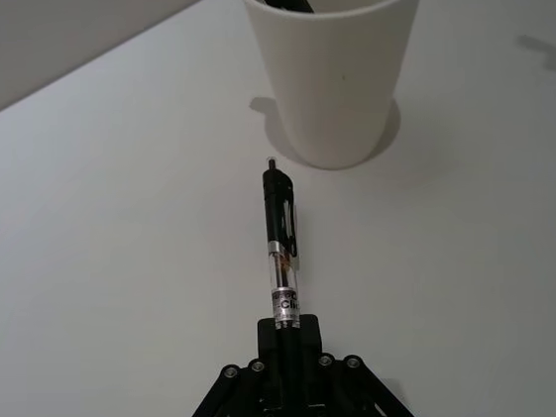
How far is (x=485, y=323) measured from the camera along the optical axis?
19.9 centimetres

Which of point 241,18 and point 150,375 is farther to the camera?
point 241,18

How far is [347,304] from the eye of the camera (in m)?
0.21

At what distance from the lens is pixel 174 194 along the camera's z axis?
25.7cm

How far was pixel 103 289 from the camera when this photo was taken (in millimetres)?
222

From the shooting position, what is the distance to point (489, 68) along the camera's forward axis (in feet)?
0.93

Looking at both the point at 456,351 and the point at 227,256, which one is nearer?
the point at 456,351

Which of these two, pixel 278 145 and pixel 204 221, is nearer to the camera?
pixel 204 221

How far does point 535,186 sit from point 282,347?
0.18 m

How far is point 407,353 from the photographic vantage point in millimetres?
194

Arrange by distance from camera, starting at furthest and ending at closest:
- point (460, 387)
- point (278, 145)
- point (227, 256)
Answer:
point (278, 145) → point (227, 256) → point (460, 387)

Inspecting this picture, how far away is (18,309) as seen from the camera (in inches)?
8.68

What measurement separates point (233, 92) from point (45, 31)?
0.17 m

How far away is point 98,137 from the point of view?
0.971ft

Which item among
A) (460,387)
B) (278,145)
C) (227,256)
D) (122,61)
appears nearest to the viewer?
(460,387)

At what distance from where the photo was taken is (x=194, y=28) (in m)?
0.36

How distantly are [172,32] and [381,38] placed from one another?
261 mm

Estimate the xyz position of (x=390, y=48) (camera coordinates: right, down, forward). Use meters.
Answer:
(0.050, -0.071, 0.170)

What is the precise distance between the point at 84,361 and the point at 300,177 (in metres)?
0.16

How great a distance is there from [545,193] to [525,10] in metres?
0.18

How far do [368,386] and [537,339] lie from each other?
0.356 feet

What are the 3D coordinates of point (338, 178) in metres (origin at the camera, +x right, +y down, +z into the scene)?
(0.038, -0.019, 0.245)

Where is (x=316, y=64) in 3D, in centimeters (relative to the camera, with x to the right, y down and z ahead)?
(1.7, -6.4, 17.2)
